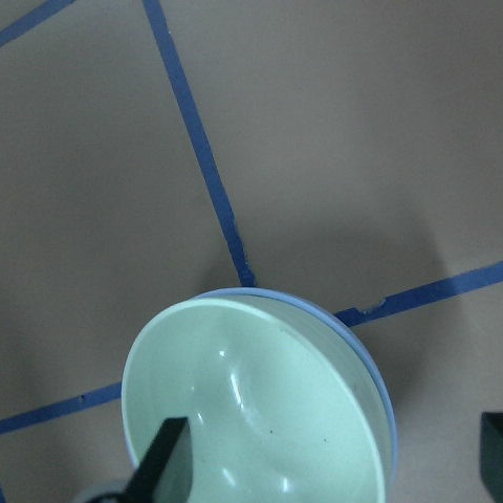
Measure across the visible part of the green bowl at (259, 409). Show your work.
Actual size ~ 13.1 cm
Edges: (122, 395), (388, 395)
Size in the image = 388 - 122 = 266 px
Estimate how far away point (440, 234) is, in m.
0.250
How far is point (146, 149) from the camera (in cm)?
29.1
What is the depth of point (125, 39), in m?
0.287
